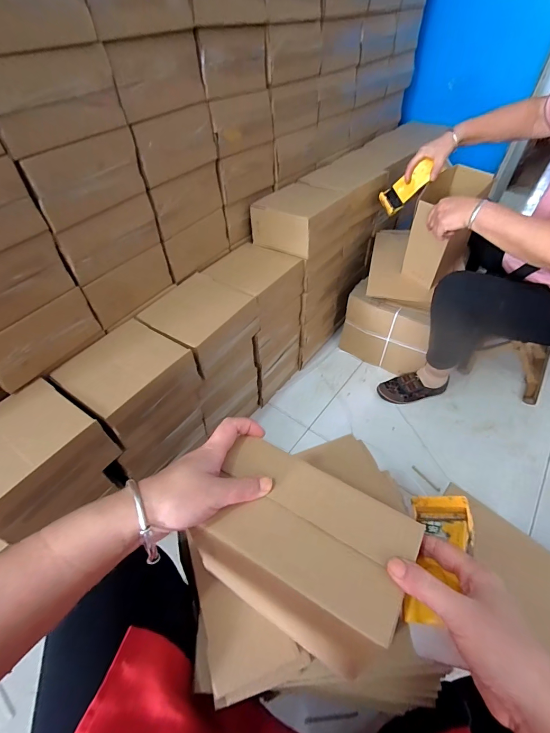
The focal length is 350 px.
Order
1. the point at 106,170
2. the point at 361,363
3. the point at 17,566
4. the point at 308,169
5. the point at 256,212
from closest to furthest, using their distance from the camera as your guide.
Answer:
the point at 17,566, the point at 106,170, the point at 256,212, the point at 308,169, the point at 361,363

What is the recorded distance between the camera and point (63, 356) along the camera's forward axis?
2.153 ft

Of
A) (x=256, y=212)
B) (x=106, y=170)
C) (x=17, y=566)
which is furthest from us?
(x=256, y=212)

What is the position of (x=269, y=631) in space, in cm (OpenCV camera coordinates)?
(-0.7, 31.0, 40.4)

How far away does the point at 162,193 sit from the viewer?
701 mm

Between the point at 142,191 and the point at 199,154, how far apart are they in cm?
16.1

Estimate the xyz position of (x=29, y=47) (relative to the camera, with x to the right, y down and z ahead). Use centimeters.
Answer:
(-32.5, -42.3, 45.8)

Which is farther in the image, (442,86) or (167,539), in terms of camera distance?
(442,86)

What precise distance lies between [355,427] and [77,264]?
32.37 inches

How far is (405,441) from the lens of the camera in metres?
1.013

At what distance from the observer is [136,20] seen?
0.540 meters

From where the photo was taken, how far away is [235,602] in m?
0.422

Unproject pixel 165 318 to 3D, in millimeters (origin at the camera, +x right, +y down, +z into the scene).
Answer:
(-244, -108, 771)

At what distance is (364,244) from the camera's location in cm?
114.1

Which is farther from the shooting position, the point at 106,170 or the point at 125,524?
the point at 106,170

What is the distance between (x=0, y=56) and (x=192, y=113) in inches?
12.83

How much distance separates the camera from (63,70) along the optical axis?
19.38 inches

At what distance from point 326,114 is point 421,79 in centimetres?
62.3

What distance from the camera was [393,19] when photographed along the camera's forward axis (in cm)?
102.3

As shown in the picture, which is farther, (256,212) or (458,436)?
(458,436)

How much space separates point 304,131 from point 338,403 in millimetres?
792

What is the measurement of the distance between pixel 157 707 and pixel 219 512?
21.9cm

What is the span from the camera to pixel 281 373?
108.8 cm
